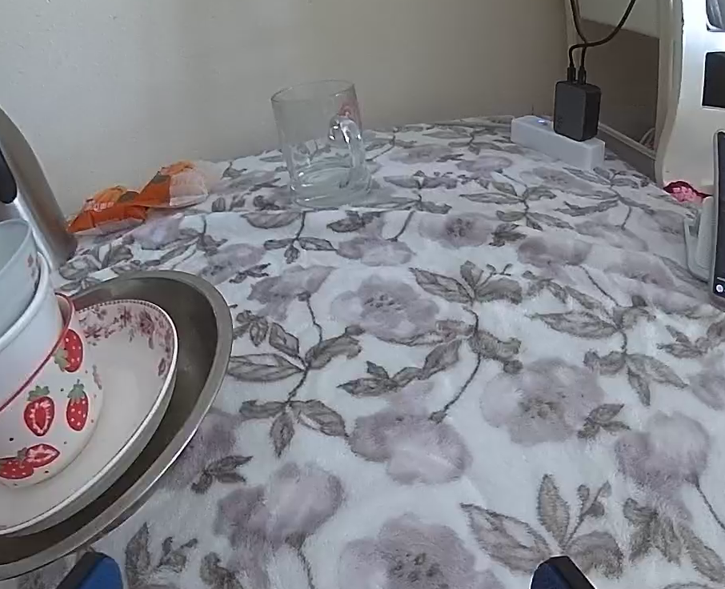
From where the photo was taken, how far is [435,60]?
0.659 m

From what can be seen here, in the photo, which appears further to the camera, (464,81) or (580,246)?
(464,81)

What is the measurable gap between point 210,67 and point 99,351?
466 mm

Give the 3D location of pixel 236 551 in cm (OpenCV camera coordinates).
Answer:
(-6.0, 12.1, 20.5)

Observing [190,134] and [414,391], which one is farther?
[190,134]

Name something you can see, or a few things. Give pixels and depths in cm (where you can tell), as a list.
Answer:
- glass mug [322, 144]
- desk [474, 410]: 26.3 cm

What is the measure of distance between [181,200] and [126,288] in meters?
0.225

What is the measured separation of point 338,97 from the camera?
0.424m

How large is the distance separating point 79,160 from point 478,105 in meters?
0.585

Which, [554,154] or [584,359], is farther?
[554,154]

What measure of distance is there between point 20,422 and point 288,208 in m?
0.350

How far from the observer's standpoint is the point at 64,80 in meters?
0.550

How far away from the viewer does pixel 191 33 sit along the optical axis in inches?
22.45

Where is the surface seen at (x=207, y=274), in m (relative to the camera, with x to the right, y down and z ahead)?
(-0.131, -0.020, 0.410)

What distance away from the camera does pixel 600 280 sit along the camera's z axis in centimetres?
34.4

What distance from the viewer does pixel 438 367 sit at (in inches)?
11.44

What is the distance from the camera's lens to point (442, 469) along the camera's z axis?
0.768 ft

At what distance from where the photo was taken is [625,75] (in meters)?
0.661
